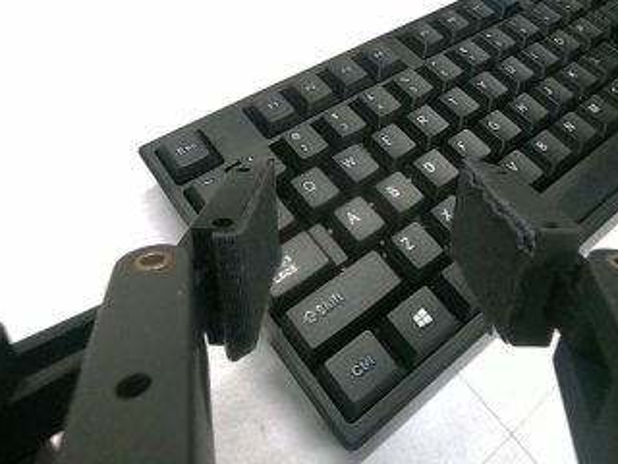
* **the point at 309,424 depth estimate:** 12.8 centimetres.
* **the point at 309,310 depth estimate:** 12.7 centimetres.
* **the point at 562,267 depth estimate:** 7.6 centimetres.
